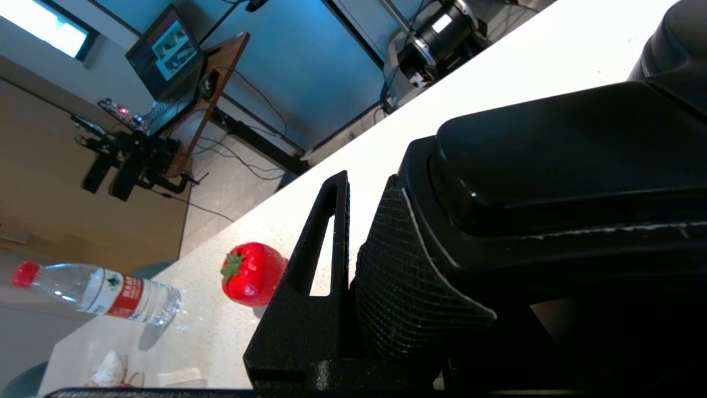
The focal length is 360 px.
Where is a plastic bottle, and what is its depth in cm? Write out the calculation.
Location: (101, 292)
Endpoints: (91, 312), (100, 267)
Apparent size = sqrt((100 - 91)^2 + (312 - 267)^2) = 46 px
Physical size: about 6.4 cm
Depth = focal length * physical size / apparent size = 360 * 6.4 / 46 = 50.1 cm
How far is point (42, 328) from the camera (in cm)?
177.3
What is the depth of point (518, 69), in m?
0.367
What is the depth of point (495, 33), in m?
1.286
